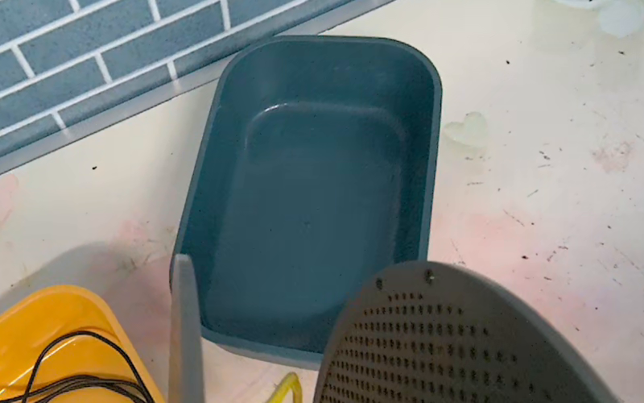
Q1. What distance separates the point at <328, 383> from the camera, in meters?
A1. In camera coordinates, the point at <328, 383> has a depth of 0.205 m.

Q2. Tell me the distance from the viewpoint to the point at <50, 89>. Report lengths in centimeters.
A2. The depth of the point at <50, 89> is 49.0 cm.

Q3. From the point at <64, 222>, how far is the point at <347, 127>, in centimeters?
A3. The straight-line distance between the point at <64, 222> and the point at <347, 127> is 26.1 cm.

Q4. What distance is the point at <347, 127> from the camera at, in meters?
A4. From the viewpoint of this photo, the point at <347, 127> is 0.493 m away.

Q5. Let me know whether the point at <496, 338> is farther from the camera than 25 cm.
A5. no

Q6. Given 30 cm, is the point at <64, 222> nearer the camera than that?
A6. no

